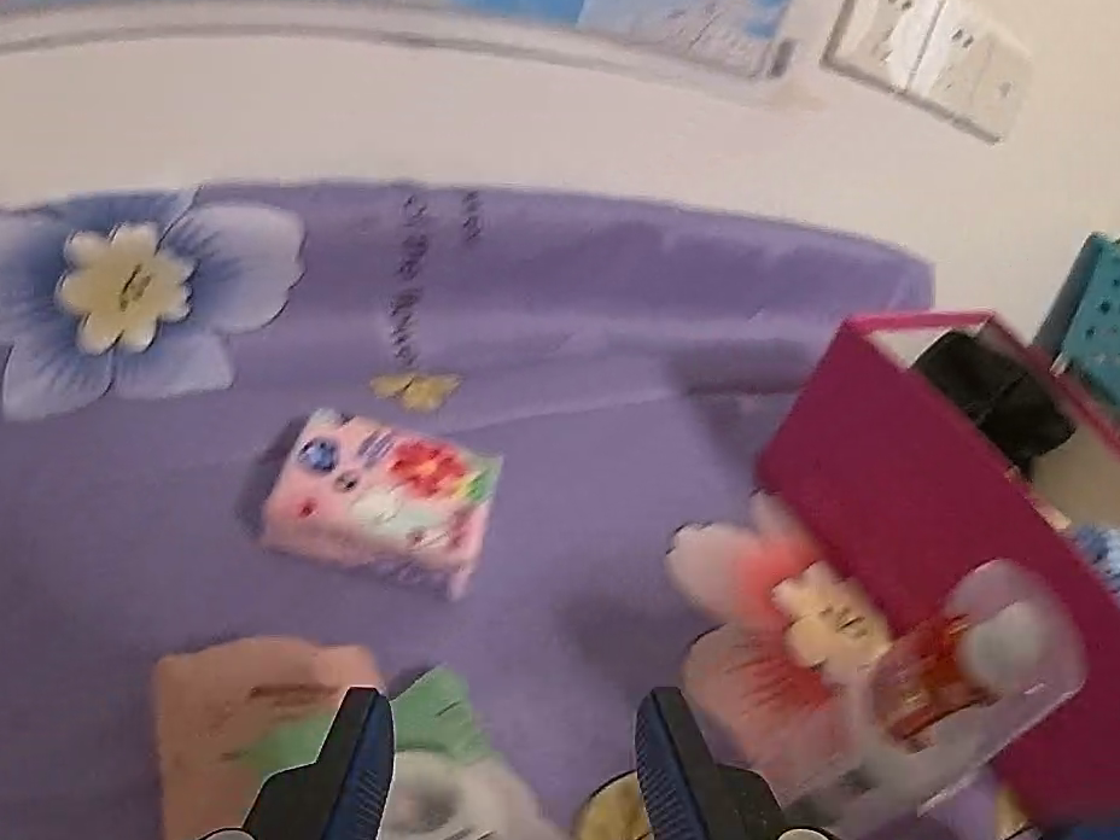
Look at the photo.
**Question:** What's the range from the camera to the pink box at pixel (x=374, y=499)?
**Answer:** Its depth is about 250 millimetres.

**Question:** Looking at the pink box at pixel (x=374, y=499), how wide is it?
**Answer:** 73 millimetres or so.

